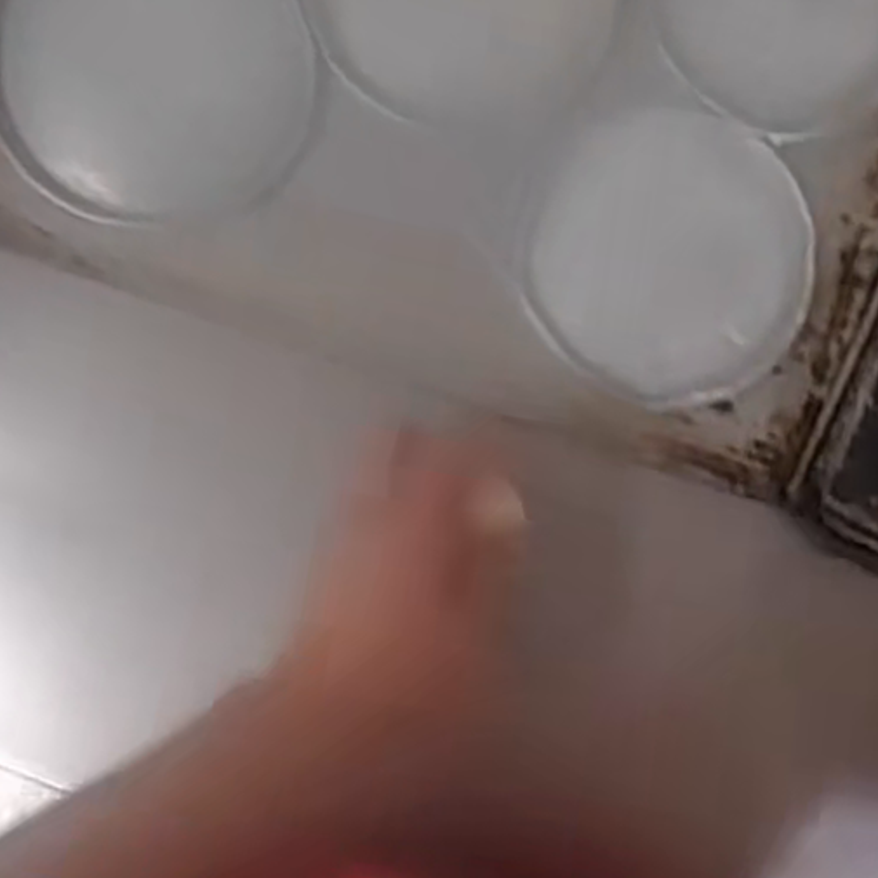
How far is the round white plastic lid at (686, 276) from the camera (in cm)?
63.7
